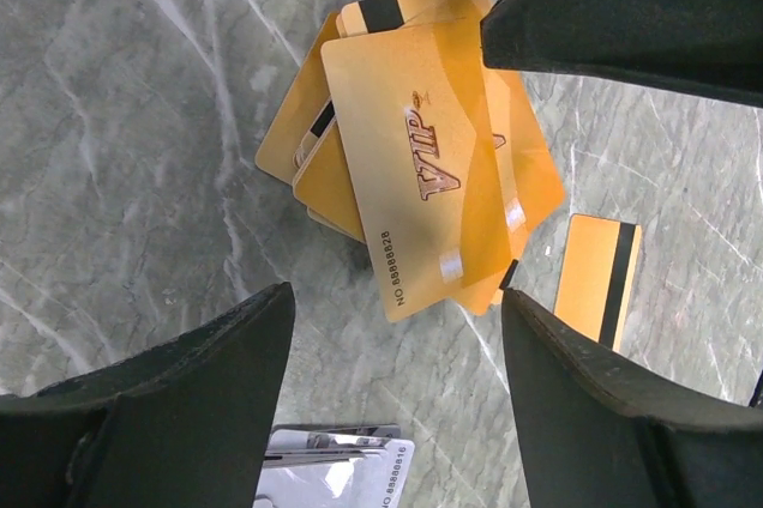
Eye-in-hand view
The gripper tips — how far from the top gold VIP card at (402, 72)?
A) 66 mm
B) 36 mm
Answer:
A
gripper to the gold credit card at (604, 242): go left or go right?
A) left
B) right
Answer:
B
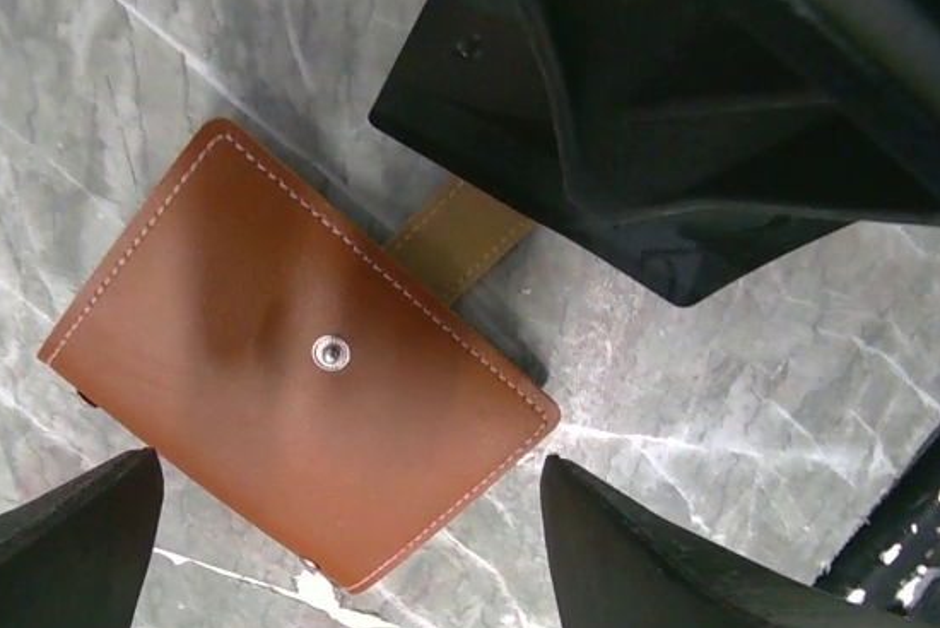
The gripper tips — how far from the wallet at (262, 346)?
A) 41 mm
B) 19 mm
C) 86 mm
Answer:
A
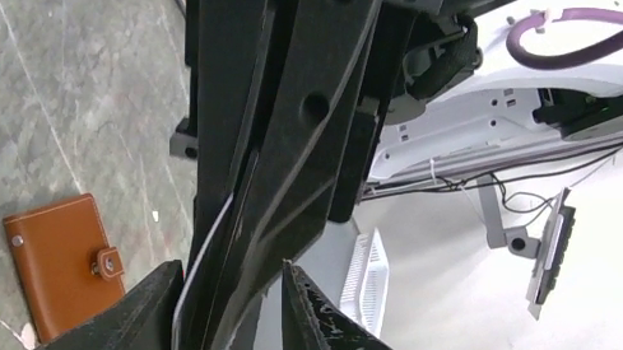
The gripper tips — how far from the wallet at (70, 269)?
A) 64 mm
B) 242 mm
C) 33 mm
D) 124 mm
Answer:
B
